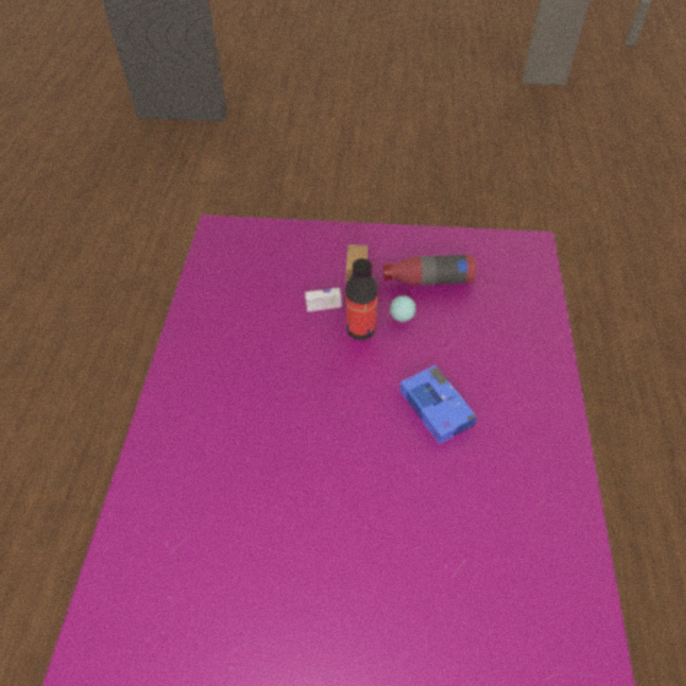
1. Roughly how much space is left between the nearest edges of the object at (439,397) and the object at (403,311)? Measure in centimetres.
11 cm.
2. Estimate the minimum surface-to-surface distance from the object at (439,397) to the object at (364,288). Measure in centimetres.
11 cm.
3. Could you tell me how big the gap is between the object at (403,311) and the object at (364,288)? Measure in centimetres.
3 cm.
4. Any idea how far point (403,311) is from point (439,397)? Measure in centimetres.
17 cm.
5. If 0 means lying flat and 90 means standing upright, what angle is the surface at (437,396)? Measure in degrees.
0 degrees.
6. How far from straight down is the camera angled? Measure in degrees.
38 degrees.
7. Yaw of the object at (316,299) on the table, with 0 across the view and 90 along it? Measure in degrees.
10 degrees.
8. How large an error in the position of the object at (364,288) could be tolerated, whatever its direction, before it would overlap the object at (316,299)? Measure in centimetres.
3 cm.
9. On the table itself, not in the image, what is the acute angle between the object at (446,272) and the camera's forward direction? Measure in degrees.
89 degrees.
